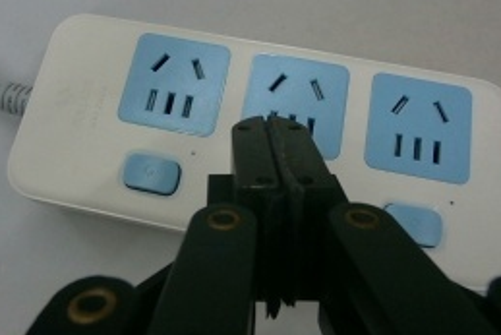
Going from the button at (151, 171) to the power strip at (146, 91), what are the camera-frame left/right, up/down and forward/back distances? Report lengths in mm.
4 millimeters left, then 27 millimeters up, then 9 millimeters forward

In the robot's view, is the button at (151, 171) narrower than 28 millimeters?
Yes

